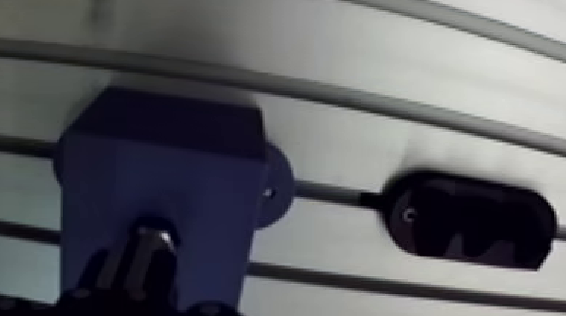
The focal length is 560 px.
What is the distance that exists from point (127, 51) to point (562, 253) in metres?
0.270

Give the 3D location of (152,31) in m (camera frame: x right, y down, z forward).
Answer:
(-0.059, -0.059, 0.248)

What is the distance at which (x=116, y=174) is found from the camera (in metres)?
0.197

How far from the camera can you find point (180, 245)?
0.208 meters

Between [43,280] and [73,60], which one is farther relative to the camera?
[43,280]

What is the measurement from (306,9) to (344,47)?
2.5 centimetres

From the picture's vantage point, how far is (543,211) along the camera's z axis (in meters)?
0.280

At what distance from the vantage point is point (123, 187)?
19.9 cm

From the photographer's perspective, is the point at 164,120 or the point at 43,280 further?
the point at 43,280

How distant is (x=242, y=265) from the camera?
213mm

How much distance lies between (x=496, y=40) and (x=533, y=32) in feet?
0.076

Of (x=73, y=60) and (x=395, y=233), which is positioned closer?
(x=73, y=60)

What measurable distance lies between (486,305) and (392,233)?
9.2 cm

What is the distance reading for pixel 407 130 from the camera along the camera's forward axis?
10.77 inches

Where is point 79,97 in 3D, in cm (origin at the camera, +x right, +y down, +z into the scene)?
(-9.7, -3.0, 25.7)

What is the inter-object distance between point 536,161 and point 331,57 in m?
0.127

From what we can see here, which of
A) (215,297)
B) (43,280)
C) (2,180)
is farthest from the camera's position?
(43,280)

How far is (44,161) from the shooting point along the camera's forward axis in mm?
267

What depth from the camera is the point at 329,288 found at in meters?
0.304

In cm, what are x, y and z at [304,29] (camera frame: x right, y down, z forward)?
(1.0, -5.9, 25.4)

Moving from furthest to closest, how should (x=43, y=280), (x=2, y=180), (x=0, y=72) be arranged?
(x=43, y=280) > (x=2, y=180) > (x=0, y=72)

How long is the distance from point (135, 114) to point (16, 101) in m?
0.078

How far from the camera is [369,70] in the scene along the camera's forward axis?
0.859ft
